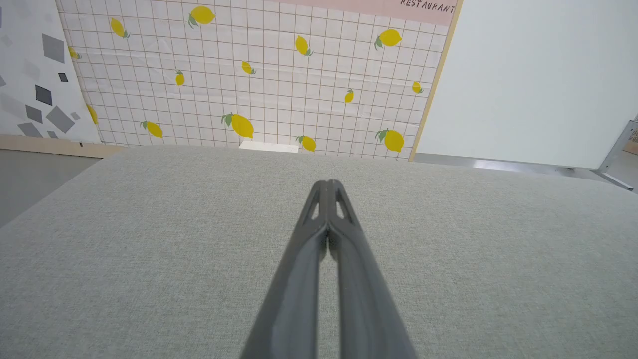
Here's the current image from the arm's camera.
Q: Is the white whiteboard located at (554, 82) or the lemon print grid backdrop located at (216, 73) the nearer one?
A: the lemon print grid backdrop
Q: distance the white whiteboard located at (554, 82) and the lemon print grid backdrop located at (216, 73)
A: 1406 mm
